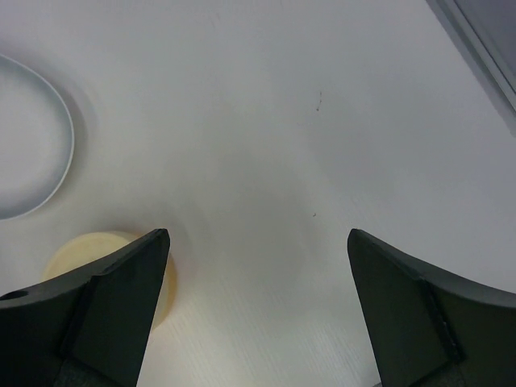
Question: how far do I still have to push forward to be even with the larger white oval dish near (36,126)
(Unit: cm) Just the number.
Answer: 22.3

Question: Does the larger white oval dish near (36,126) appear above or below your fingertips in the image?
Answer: above

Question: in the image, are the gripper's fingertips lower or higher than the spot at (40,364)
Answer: higher

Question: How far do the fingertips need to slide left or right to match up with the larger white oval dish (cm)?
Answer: 26.5 left

